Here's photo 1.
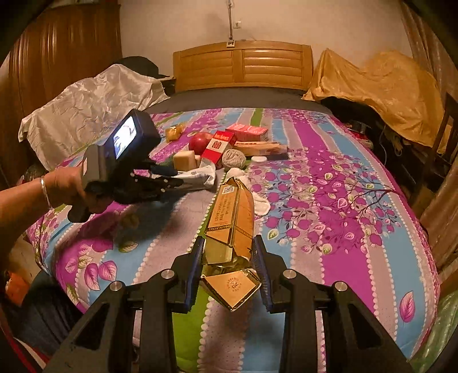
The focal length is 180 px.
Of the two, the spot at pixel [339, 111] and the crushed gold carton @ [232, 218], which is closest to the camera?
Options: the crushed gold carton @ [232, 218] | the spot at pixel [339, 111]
the crushed gold carton @ [232, 218]
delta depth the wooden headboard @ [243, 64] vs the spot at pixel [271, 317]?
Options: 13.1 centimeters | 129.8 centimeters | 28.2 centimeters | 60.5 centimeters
129.8 centimeters
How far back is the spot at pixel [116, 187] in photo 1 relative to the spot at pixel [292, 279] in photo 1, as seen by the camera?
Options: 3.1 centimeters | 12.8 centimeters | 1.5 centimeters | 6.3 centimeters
12.8 centimeters
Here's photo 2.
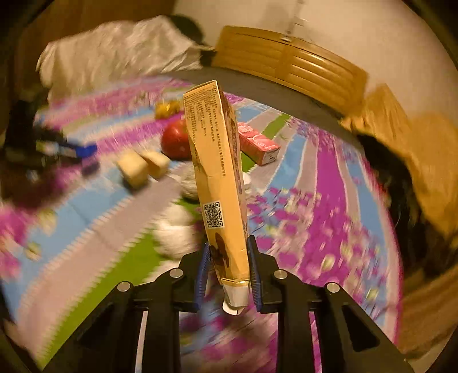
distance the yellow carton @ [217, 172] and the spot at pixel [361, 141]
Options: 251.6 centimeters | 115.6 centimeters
115.6 centimeters
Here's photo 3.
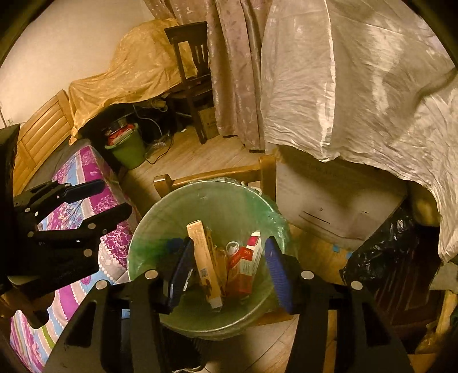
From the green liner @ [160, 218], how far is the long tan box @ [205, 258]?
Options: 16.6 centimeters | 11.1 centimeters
11.1 centimeters
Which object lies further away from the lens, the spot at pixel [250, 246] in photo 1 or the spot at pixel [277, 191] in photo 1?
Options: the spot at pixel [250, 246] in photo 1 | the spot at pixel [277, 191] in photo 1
the spot at pixel [277, 191] in photo 1
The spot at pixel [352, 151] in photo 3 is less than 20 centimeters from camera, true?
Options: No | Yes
No
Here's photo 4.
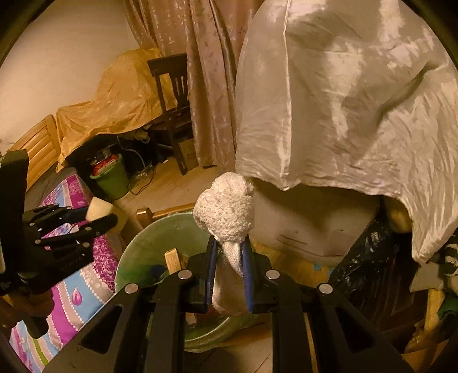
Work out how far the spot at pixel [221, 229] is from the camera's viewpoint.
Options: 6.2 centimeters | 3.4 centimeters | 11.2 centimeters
11.2 centimeters
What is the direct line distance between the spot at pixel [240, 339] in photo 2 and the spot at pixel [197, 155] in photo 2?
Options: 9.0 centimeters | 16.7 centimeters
16.7 centimeters
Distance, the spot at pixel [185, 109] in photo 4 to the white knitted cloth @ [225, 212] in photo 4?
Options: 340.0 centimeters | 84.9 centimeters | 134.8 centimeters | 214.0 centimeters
134.8 centimeters
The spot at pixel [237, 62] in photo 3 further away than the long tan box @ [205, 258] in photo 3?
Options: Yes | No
Yes
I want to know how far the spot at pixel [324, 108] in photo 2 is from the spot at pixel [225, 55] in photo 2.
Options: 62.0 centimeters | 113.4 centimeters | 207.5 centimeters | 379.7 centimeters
113.4 centimeters
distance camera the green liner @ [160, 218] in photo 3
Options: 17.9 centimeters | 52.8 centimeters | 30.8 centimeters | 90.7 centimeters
30.8 centimeters
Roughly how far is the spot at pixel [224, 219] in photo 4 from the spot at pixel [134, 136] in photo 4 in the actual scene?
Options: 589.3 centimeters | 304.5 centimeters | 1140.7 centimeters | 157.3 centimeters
157.3 centimeters
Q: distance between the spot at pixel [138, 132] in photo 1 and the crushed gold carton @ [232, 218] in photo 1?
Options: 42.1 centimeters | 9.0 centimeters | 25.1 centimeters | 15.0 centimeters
15.0 centimeters
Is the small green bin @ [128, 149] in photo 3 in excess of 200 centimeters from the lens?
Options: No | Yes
No
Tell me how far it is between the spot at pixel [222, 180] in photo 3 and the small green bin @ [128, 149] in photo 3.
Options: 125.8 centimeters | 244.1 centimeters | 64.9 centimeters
125.8 centimeters
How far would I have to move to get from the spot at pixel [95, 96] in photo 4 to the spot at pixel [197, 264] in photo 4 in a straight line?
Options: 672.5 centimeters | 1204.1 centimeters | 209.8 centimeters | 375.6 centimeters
209.8 centimeters
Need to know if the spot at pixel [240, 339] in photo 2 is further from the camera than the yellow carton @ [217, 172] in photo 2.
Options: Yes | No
Yes
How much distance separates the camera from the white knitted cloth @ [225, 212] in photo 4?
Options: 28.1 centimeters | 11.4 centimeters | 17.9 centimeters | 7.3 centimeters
11.4 centimeters
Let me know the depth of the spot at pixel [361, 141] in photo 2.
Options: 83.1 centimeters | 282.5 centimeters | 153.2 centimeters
83.1 centimeters
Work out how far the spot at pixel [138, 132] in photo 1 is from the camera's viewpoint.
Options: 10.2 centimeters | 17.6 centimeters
17.6 centimeters
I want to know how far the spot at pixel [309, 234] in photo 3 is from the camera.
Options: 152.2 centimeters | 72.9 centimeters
72.9 centimeters
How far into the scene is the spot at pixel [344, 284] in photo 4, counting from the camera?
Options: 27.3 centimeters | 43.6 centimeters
43.6 centimeters
